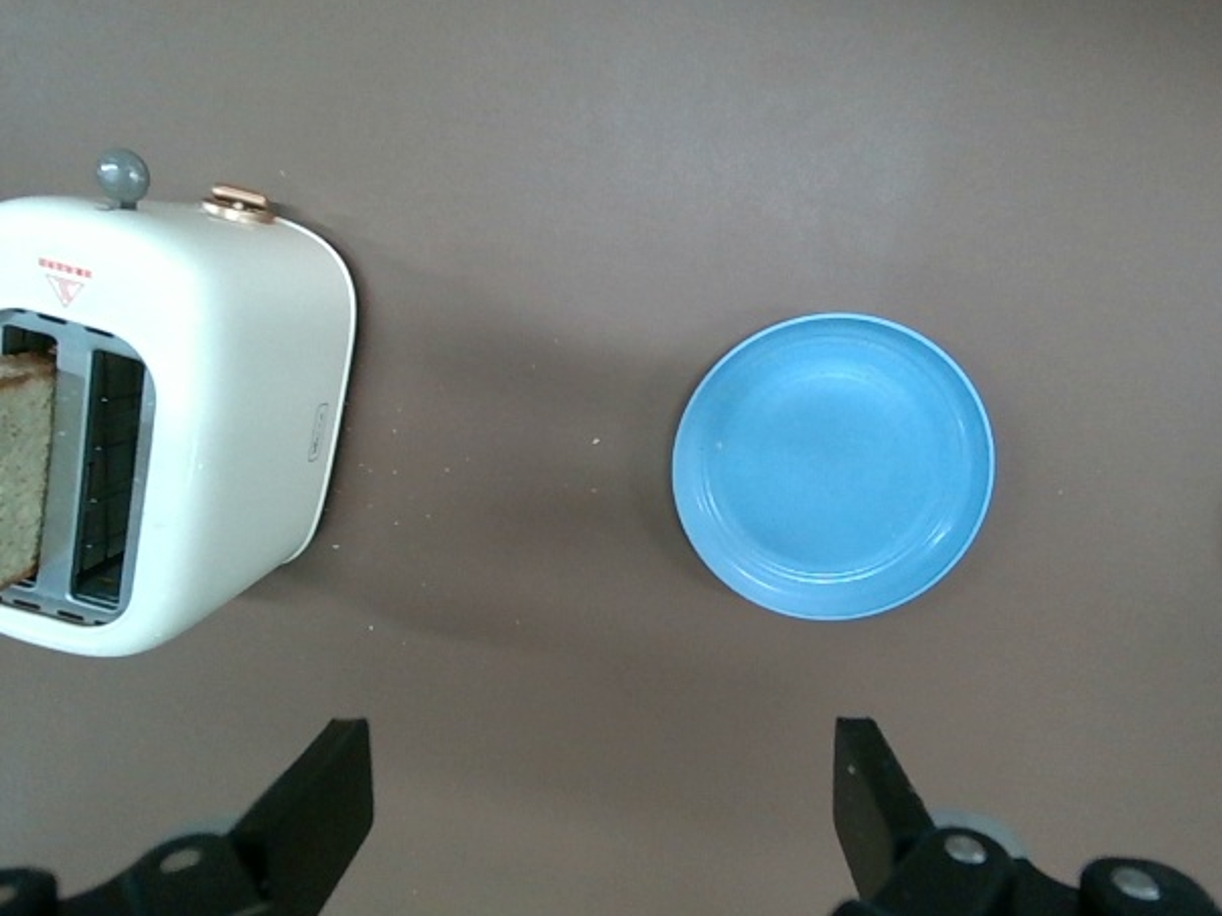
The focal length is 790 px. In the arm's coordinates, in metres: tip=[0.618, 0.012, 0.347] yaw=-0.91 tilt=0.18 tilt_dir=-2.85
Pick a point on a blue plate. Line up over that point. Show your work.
Blue plate: at (835, 459)
Where the gripper would land: (675, 393)
Offset right in the image ≈ 0.103 m
Offset up in the image ≈ -0.042 m
Image right, in the arm's axes = (cos(yaw), sin(yaw)) = (cos(-0.91), sin(-0.91)) = (0.614, -0.790)
Image up, in the arm's axes = (-sin(yaw), cos(yaw)) = (0.790, 0.614)
Move = offset right × image right + offset up × image up = 0.103 × (0.614, -0.790) + (-0.042) × (0.790, 0.614) = (0.030, -0.107) m
Target = tip + move = (0.618, 0.012) + (0.030, -0.107) = (0.648, -0.095) m
Length of the move = √(0.030² + (-0.107)²) = 0.111 m
Lined up before the move (within 0.02 m)? 0.111 ≥ 0.02, so no
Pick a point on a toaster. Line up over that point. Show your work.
Toaster: at (195, 323)
Where the gripper would land: (675, 393)
Offset right in the image ≈ -0.211 m
Offset up in the image ≈ 0.066 m
Image right, in the arm's axes = (cos(yaw), sin(yaw)) = (cos(-0.91), sin(-0.91)) = (0.614, -0.790)
Image up, in the arm's axes = (-sin(yaw), cos(yaw)) = (0.790, 0.614)
Move = offset right × image right + offset up × image up = -0.211 × (0.614, -0.790) + 0.066 × (0.790, 0.614) = (-0.077, 0.207) m
Target = tip + move = (0.618, 0.012) + (-0.077, 0.207) = (0.541, 0.219) m
Length of the move = √((-0.077)² + 0.207²) = 0.221 m
Lined up before the move (within 0.02 m)? 0.221 ≥ 0.02, so no
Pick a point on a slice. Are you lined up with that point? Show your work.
Slice: at (25, 373)
Where the gripper would land: (675, 393)
Offset right in the image ≈ -0.282 m
Offset up in the image ≈ 0.047 m
Image right, in the arm's axes = (cos(yaw), sin(yaw)) = (cos(-0.91), sin(-0.91)) = (0.614, -0.790)
Image up, in the arm's axes = (-sin(yaw), cos(yaw)) = (0.790, 0.614)
Move = offset right × image right + offset up × image up = -0.282 × (0.614, -0.790) + 0.047 × (0.790, 0.614) = (-0.136, 0.252) m
Target = tip + move = (0.618, 0.012) + (-0.136, 0.252) = (0.482, 0.264) m
Length of the move = √((-0.136)² + 0.252²) = 0.286 m
Lined up (within 0.02 m)? 0.286 ≥ 0.02, so no
